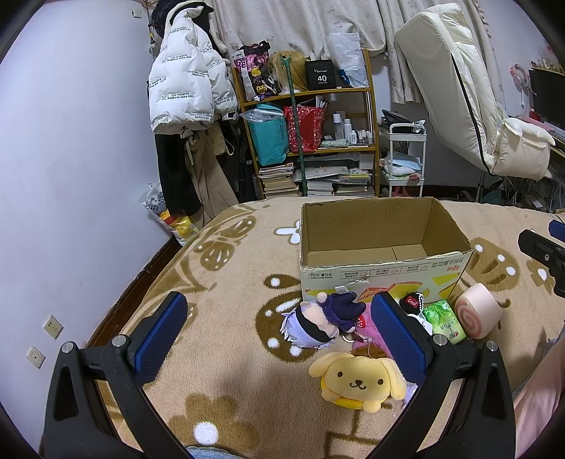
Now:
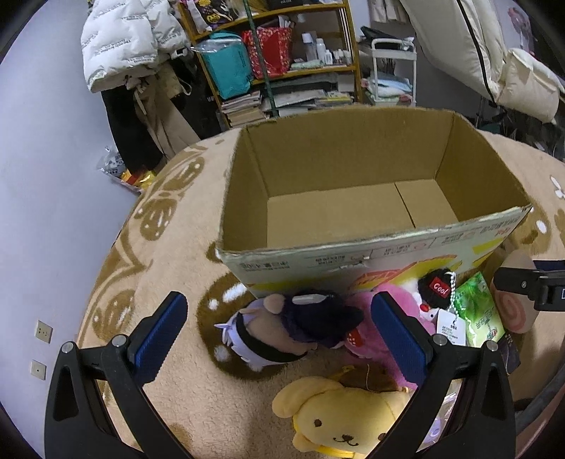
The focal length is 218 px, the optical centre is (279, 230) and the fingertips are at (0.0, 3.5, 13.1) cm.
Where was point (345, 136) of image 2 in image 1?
[361, 216]
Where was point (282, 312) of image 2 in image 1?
[325, 302]
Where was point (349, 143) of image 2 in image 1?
[363, 220]
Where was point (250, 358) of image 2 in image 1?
[298, 338]
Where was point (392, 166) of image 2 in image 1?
[390, 235]
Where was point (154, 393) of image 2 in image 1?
[210, 372]
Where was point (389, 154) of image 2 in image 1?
[388, 227]
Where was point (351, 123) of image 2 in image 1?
[366, 207]
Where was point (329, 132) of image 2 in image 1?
[352, 213]
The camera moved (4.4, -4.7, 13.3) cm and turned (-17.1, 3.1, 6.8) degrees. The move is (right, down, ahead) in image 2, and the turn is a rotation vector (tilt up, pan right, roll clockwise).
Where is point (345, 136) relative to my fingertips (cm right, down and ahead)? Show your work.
In image 1: (361, 216)
Lens distortion: too large to triangulate
Depth by eye ≈ 20.5 cm
Right of the camera ≈ 6.8 cm
Down from the camera ≈ -9.7 cm
Offset = (right, down, depth) - fingertips = (6.8, -9.7, 20.5) - (0.0, 3.5, 13.1) = (6.8, -13.2, 7.4) cm
Is that point where the fingertips would close? no
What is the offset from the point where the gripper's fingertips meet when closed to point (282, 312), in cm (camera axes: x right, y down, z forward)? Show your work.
In image 1: (325, 302)
Lens distortion: small
With the camera's turn undone = (325, 302) rotated by (17.1, -3.1, -6.8) degrees = (315, 229)
Disparity in y = 229 - 312 = -83 px
Pixels from centre = 229 - 230 = -1 px
Depth = (focal length · move down - pixels from centre · move ahead) / disparity = (218 · (-4.7) - (-1) · 13.3) / (-83) = (-1024.6 - (-13.3)) / (-83) = -1011.3 / (-83) = 12.2 cm
Right of the camera ≈ 0.2 cm
Down from the camera ≈ 4.8 cm
Offset = (right, down, depth) - fingertips = (0.2, 4.8, 12.2) - (0.0, 3.5, 13.1) = (0.2, 1.3, -0.9) cm
Is that point where the fingertips would close? maybe
